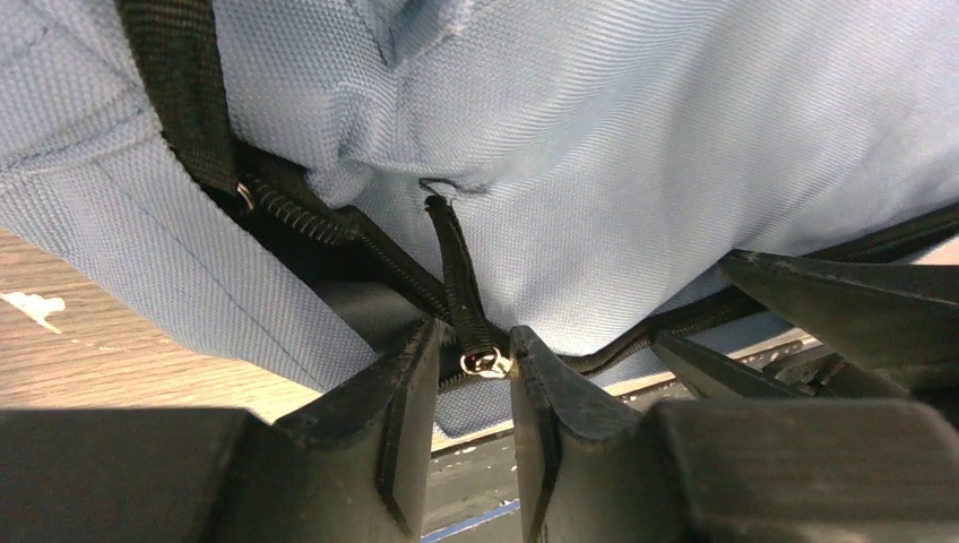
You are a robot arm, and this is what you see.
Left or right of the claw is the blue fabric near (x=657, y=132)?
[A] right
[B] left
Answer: A
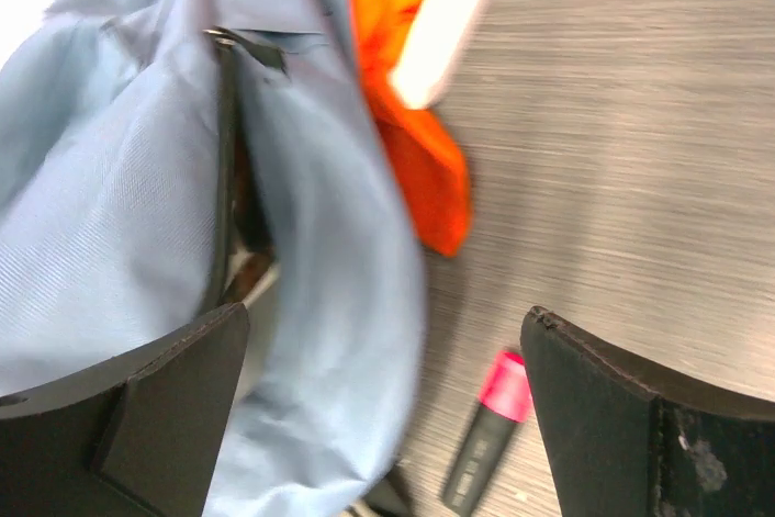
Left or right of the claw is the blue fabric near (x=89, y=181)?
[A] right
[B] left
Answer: B
